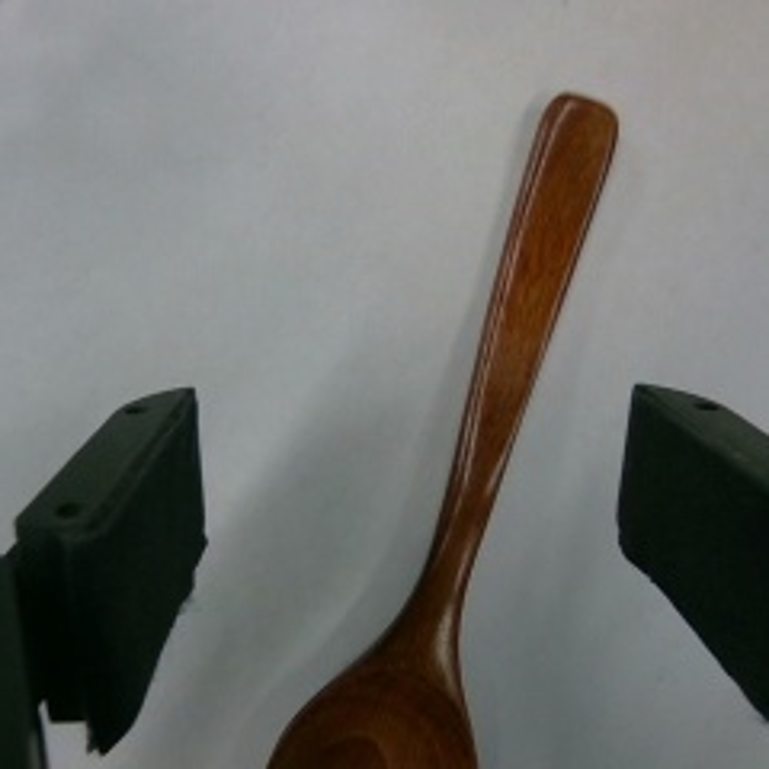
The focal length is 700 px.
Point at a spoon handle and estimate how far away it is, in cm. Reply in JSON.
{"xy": [578, 129], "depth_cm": 14.2}
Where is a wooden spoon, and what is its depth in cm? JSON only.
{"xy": [386, 719], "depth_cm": 13.7}
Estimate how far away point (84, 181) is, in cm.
14.5
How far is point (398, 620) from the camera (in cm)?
14.1
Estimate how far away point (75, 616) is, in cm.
6.4
